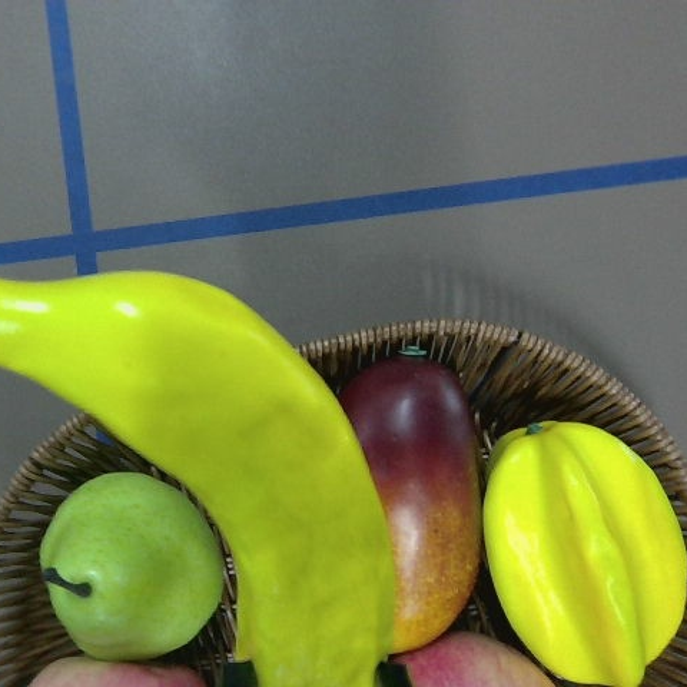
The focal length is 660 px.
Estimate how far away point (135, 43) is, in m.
0.311
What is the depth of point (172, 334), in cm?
11.1
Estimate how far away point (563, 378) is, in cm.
26.3
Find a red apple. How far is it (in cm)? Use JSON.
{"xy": [461, 659], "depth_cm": 24.5}
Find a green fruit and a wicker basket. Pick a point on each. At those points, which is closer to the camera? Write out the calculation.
Green fruit: at (130, 554), depth ~ 24.4 cm
Wicker basket: at (518, 378), depth ~ 27.1 cm
Compare the depths: 24.4 < 27.1
Closer to the camera: green fruit
